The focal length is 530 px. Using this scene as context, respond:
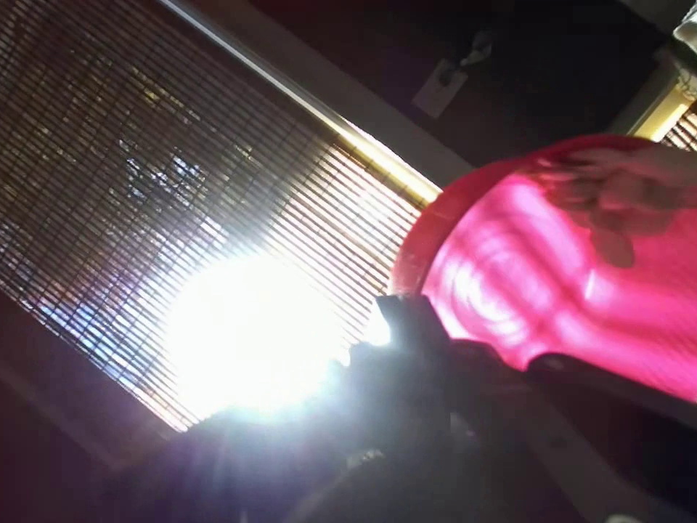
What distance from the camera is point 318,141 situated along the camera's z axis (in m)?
1.27

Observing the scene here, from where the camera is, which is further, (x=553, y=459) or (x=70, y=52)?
(x=70, y=52)

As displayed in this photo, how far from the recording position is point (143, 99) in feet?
4.21

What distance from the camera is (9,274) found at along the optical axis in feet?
4.30

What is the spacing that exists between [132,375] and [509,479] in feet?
4.51

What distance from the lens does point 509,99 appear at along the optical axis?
125.0 cm

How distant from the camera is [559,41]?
3.986 feet

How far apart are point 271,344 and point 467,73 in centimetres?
78.9

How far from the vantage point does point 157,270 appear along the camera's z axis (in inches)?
51.23

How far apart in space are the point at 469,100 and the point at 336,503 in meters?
1.27

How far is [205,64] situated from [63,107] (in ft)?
1.24

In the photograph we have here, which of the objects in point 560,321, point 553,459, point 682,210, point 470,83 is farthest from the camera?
point 470,83

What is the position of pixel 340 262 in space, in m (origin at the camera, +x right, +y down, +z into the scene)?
(-0.022, 0.003, 1.283)

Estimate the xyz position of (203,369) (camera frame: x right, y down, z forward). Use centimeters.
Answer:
(-36.3, 27.0, 130.9)

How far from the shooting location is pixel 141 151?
1.29 metres

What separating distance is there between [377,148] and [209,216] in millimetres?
437

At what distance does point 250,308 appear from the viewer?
4.278 ft

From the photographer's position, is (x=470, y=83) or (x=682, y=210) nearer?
(x=682, y=210)

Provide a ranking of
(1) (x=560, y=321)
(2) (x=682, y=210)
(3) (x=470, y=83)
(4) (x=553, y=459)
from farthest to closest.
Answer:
(3) (x=470, y=83), (1) (x=560, y=321), (2) (x=682, y=210), (4) (x=553, y=459)

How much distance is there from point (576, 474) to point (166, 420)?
137.4 cm

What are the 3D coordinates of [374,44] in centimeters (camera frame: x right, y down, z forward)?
(5.8, -50.8, 126.0)

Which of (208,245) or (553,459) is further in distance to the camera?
(208,245)

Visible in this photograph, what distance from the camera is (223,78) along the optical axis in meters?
1.27
